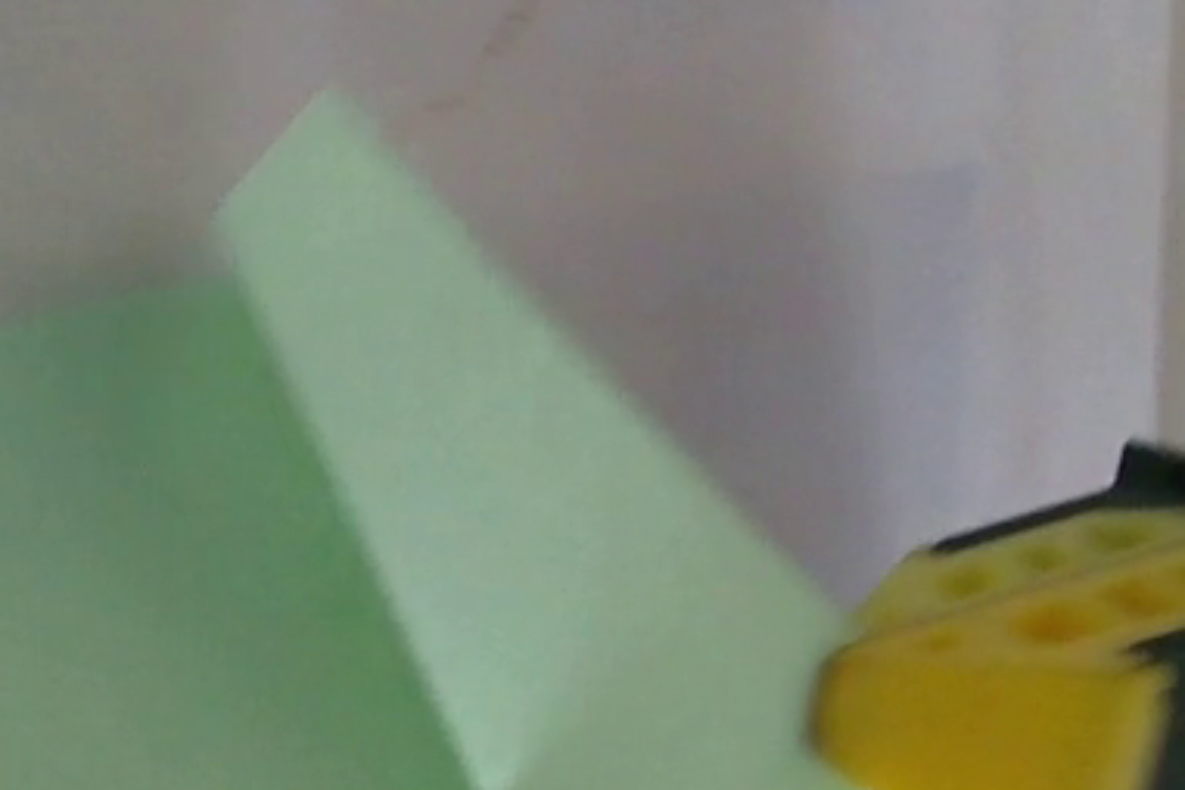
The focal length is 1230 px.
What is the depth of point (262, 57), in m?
0.174
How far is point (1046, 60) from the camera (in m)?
0.459
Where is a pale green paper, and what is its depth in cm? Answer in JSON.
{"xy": [617, 648], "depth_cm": 14.5}
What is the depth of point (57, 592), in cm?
15.3
